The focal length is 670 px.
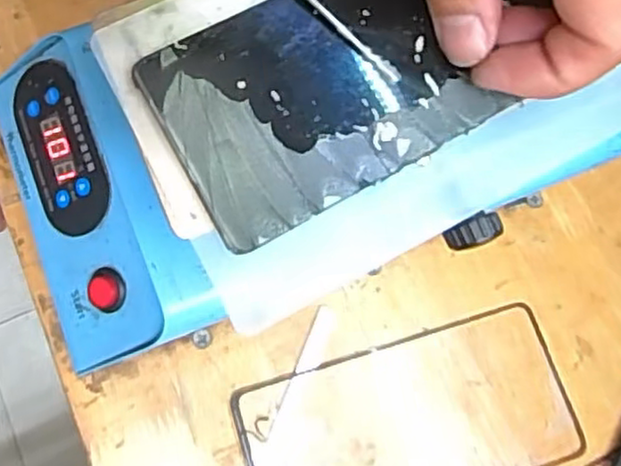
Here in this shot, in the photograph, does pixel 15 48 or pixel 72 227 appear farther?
pixel 15 48

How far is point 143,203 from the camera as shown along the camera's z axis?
25.1 cm

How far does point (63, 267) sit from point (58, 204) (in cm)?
2.6

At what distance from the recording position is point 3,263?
996 millimetres

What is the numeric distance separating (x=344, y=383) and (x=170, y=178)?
16.9 cm

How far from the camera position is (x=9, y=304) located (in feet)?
3.20

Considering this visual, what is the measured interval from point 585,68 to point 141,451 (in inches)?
9.42

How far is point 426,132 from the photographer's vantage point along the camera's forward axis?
22.2cm

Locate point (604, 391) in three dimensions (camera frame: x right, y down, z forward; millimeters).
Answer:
(136, 70, 367)

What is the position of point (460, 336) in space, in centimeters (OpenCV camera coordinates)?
(6.9, 4.6, 35.6)

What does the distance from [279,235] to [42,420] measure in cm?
87.6

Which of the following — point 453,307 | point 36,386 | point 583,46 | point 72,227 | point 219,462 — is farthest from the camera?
point 36,386

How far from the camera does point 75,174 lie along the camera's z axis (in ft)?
0.87

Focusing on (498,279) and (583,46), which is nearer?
(583,46)

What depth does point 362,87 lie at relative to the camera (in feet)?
0.72

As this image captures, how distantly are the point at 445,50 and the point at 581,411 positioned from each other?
8.34 inches

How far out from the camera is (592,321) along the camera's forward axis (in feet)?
1.23

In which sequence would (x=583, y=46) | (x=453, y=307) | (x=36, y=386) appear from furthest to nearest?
1. (x=36, y=386)
2. (x=453, y=307)
3. (x=583, y=46)

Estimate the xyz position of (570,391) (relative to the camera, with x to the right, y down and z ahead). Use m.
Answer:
(0.119, 0.071, 0.364)

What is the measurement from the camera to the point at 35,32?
33.3cm

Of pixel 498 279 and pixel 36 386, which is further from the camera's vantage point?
pixel 36 386

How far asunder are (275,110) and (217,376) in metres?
0.16

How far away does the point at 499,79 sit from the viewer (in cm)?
21.6
